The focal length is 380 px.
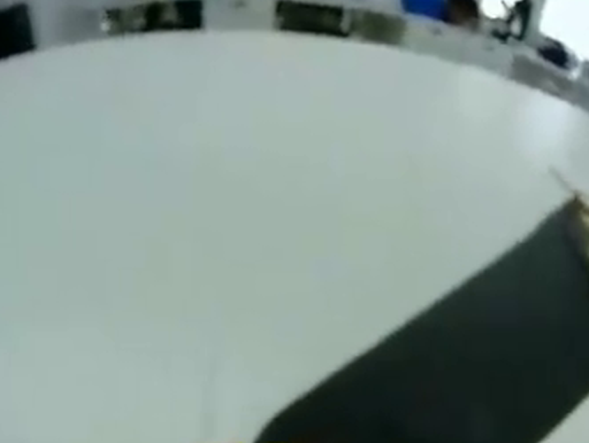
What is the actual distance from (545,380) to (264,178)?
268 mm

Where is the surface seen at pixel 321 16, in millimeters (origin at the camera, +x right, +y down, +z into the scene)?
(256, -1676, 2748)

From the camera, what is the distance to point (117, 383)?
0.167 metres

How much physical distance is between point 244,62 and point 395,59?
0.363m

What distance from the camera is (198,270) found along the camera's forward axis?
0.235 meters

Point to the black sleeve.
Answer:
[464, 373]

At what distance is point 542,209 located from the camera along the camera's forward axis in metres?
0.371

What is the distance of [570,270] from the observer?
27.8cm

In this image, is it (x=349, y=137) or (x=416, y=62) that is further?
(x=416, y=62)

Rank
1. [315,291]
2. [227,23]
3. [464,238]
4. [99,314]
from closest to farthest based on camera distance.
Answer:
[99,314]
[315,291]
[464,238]
[227,23]

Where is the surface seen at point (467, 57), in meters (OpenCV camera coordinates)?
(1.129, -1.095, 2.095)

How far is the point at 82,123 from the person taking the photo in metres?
0.394

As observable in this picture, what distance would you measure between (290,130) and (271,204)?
140mm

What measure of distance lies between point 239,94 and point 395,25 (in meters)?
2.140

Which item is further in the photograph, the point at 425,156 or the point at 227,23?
the point at 227,23

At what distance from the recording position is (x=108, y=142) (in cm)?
35.6

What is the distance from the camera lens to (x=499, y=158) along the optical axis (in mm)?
449

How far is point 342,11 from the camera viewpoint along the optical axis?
278.9 cm
